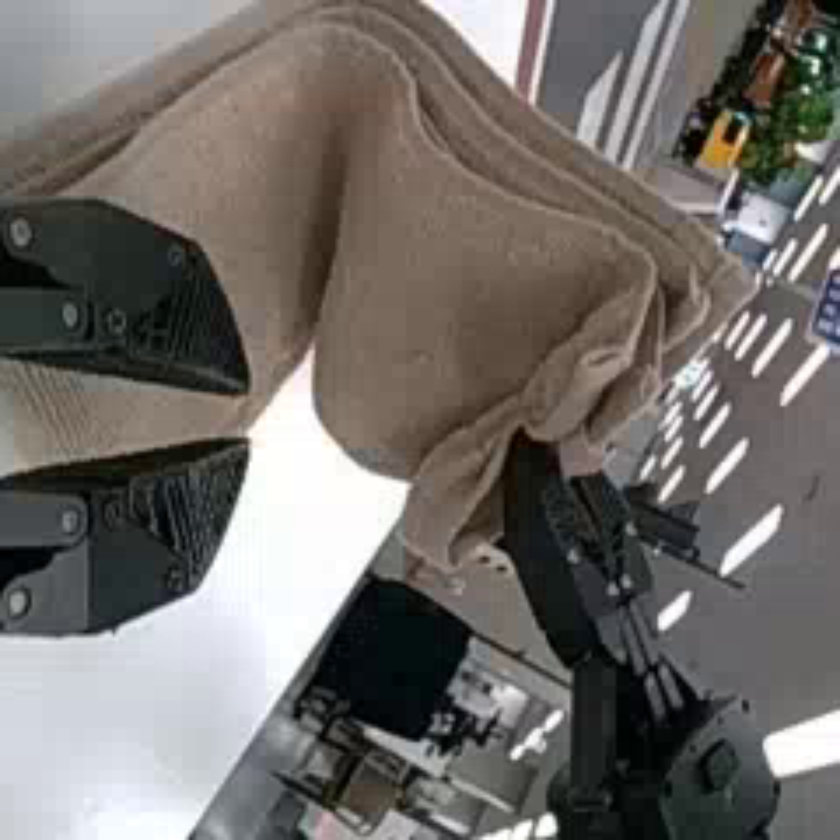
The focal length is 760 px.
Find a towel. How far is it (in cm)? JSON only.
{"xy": [439, 250], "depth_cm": 27.7}
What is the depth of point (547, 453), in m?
0.304
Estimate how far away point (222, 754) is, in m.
0.692
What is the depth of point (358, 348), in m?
0.305
